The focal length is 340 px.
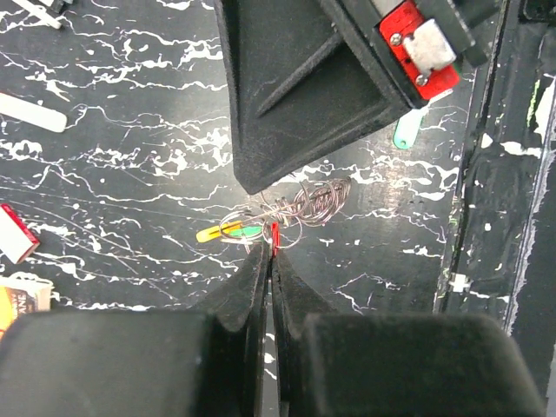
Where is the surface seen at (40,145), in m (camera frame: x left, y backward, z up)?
(0.290, -0.422, 0.082)

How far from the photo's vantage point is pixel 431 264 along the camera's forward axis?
38.1 cm

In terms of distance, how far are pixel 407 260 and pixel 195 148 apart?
0.905 ft

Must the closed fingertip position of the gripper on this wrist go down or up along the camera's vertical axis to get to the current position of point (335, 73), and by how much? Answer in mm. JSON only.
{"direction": "up", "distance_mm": 58}

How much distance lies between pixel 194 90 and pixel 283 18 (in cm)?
32.8

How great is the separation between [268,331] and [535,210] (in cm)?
32.7

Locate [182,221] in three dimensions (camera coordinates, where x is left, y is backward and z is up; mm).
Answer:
(106, -409, -12)

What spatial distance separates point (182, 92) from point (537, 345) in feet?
1.625

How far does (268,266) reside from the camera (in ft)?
0.443

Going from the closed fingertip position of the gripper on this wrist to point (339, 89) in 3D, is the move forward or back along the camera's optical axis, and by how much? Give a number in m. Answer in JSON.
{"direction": "back", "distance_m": 0.051}

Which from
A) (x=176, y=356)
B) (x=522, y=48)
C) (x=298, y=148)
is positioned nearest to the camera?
(x=176, y=356)

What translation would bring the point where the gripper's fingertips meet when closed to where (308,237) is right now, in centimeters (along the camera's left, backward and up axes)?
(-4.5, -24.4, -1.2)

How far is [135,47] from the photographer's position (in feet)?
1.312

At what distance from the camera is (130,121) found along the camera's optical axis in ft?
1.335

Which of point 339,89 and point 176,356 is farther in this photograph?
point 339,89

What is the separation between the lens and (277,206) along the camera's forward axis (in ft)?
1.296

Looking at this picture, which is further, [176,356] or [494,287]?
[494,287]

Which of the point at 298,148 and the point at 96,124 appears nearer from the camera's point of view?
the point at 298,148

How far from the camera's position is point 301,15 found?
0.298 feet

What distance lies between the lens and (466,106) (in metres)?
0.365

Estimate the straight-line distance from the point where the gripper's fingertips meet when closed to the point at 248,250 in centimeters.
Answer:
25.6

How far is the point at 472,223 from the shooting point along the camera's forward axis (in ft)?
1.237

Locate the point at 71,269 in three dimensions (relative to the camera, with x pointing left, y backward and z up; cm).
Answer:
(25.4, -42.9, -7.5)

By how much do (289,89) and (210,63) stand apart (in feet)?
1.079

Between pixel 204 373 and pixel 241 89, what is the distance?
97 millimetres

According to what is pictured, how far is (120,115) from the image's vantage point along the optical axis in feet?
1.338

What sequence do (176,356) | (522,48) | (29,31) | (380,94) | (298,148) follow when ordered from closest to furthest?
(176,356) → (380,94) → (298,148) → (522,48) → (29,31)
